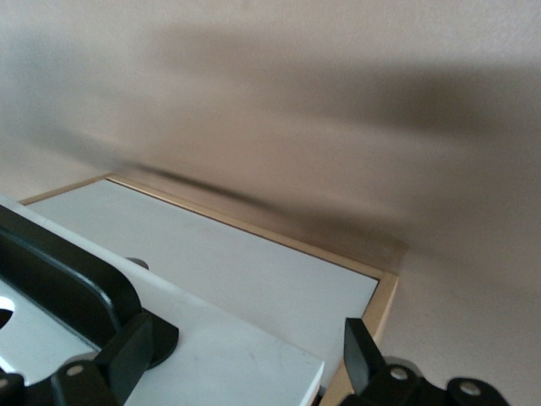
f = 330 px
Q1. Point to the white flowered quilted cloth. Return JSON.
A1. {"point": null}

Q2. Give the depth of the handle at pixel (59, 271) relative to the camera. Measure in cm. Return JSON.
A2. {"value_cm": 15.2}

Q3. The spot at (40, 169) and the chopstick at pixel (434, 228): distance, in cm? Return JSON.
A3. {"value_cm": null}

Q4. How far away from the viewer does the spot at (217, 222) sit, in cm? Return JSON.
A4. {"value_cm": 30.8}

